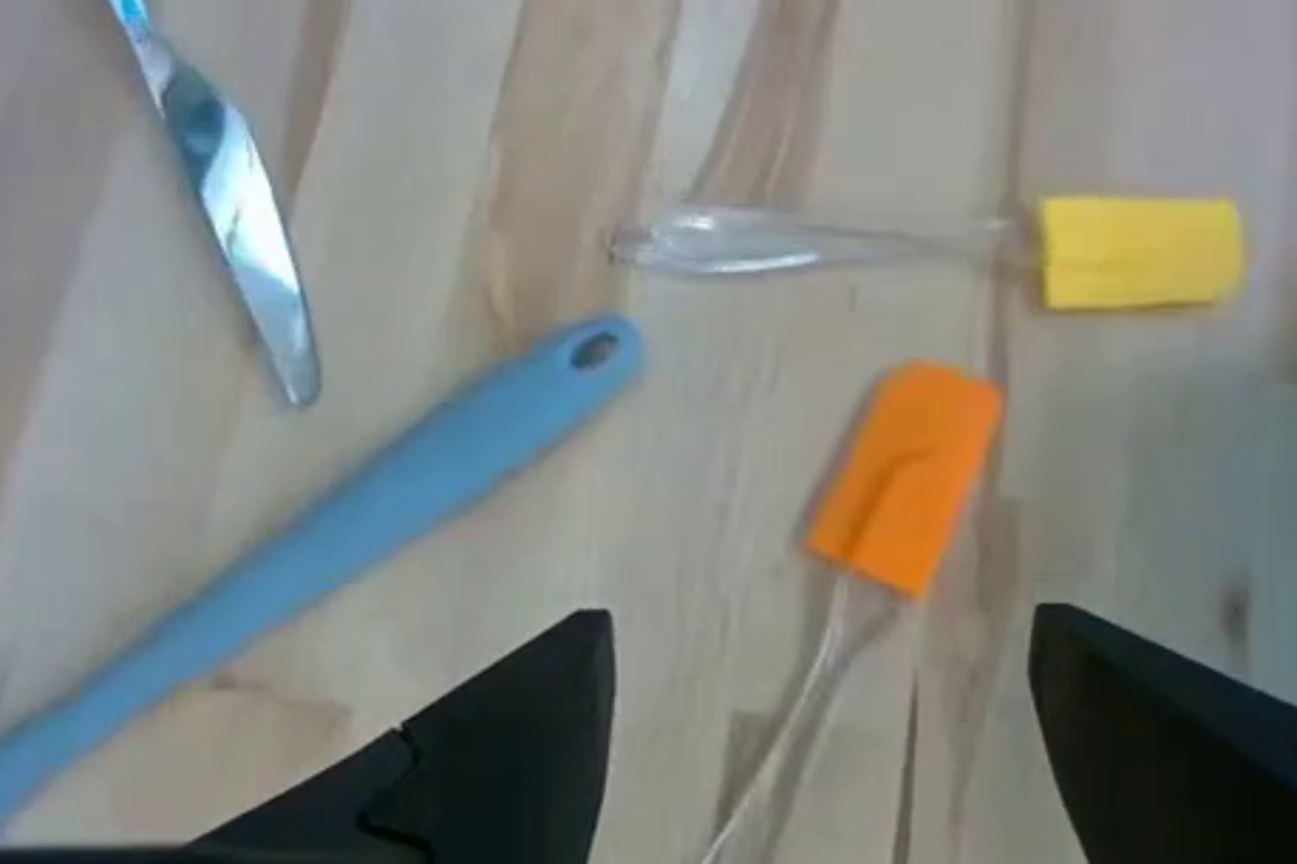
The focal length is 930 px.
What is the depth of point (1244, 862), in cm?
7.0
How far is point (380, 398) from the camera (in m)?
0.23
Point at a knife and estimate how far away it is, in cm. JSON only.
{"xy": [208, 126], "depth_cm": 23.3}
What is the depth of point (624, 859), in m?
0.21
